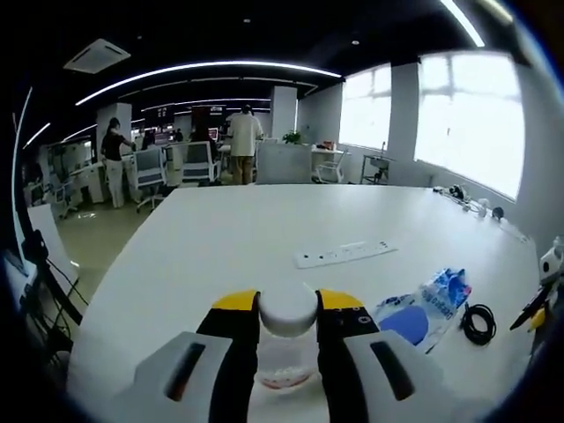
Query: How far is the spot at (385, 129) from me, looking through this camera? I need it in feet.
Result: Around 9.3ft.
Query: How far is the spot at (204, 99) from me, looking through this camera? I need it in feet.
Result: Around 15.1ft.
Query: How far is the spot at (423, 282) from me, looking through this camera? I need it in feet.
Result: Around 1.0ft.
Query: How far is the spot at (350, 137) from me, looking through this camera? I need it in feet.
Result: Around 12.6ft.
